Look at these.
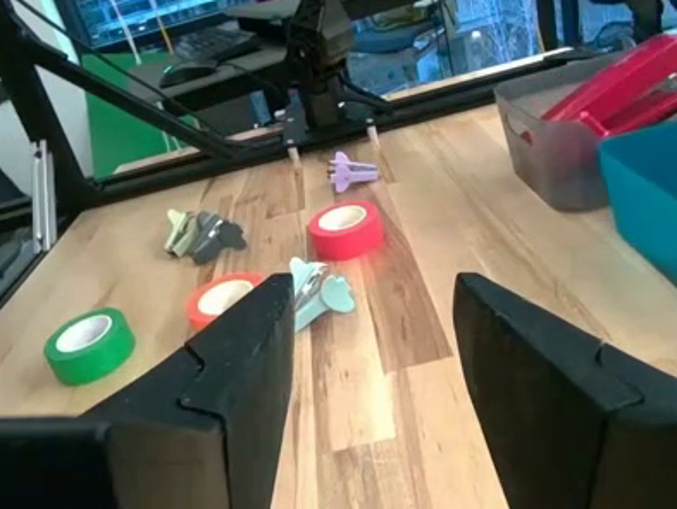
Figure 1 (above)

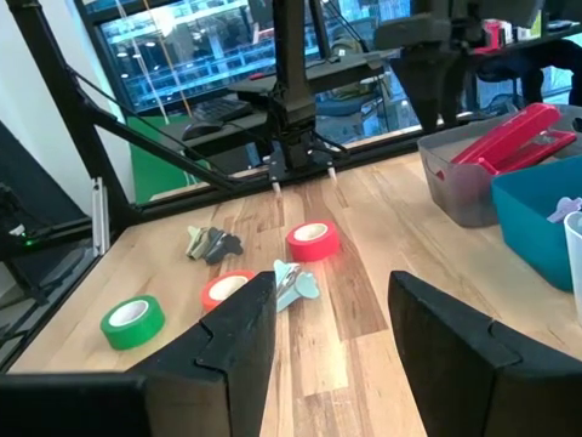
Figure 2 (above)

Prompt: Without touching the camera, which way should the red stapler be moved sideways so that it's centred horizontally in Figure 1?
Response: left

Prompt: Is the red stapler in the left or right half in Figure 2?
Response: right

